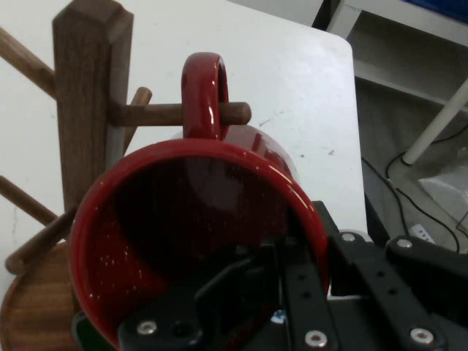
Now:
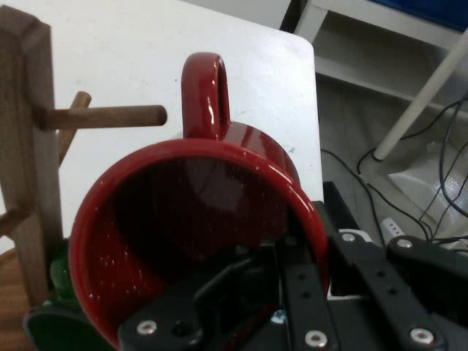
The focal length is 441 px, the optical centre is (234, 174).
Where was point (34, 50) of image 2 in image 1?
[118, 39]
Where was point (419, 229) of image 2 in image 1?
[448, 236]
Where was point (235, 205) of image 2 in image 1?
moved
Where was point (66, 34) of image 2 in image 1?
hidden
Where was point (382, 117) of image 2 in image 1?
[411, 120]
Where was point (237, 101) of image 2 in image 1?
[275, 101]
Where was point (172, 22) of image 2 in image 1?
[209, 19]
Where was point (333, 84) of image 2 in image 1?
[363, 86]
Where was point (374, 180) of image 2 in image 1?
[403, 185]
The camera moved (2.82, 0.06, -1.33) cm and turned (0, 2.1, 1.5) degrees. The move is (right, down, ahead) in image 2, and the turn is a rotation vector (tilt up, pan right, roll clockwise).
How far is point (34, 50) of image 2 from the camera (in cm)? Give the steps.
Match in image 1: (118, 39)
Lens distortion: small
Corrected for the turn = (118, 39) rotated by (0, -2.1, -1.5) degrees = (97, 41)
Parallax in x = 97 - 34 = 63 px
Pixels from centre = 97 - 234 = -137 px
Depth = (focal length * move right - pixels from centre * move ahead) / parallax = (441 * 2.82 - (-137) * (-1.33)) / 63 = (1243.62 - 182.21) / 63 = 1061.41 / 63 = 16.8 cm
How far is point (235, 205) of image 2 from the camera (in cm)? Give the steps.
Match in image 1: it moved, so can't triangulate
Depth by eye ≈ 22.0 cm
